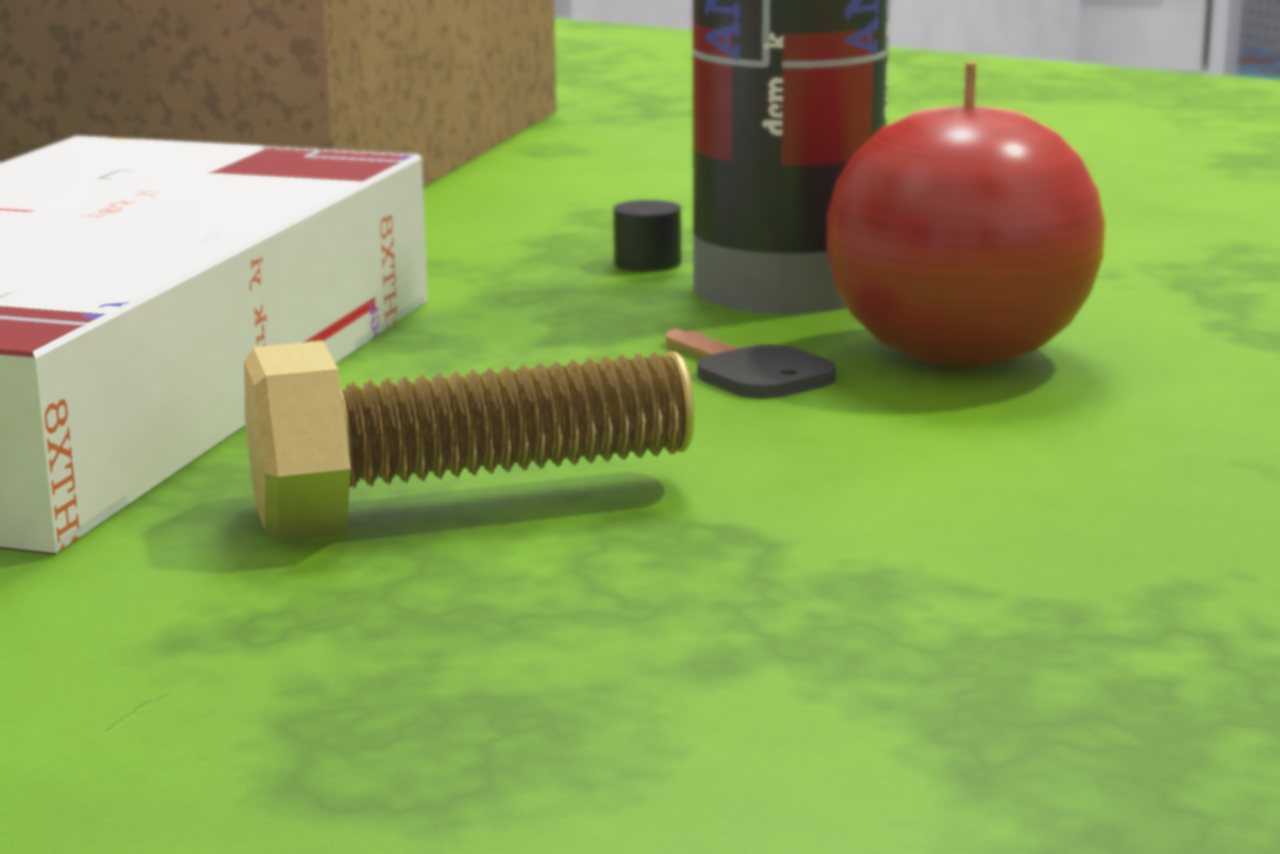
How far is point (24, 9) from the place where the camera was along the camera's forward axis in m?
0.607

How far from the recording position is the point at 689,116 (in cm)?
77.1

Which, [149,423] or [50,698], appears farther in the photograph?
[149,423]

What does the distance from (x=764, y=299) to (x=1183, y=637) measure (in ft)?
0.657

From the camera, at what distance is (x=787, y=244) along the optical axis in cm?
51.9

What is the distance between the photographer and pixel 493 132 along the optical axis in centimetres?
71.7

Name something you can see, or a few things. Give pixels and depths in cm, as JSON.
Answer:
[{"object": "key", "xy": [754, 366], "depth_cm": 47.4}, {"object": "box", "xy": [175, 304], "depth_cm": 41.5}]

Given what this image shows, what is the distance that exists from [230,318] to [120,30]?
0.195 metres

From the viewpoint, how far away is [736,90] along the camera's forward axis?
0.512m

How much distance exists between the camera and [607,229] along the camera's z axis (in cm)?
61.0

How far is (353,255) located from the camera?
0.492m

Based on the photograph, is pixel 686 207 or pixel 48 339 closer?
pixel 48 339

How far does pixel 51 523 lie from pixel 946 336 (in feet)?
0.628

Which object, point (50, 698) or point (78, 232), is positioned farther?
point (78, 232)

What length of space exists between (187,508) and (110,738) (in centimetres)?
9.4

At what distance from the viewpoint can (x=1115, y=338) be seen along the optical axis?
502mm

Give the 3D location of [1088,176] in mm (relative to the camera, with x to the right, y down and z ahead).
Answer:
(97, -54, 468)

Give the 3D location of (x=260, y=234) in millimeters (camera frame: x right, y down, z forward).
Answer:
(-79, -40, 449)
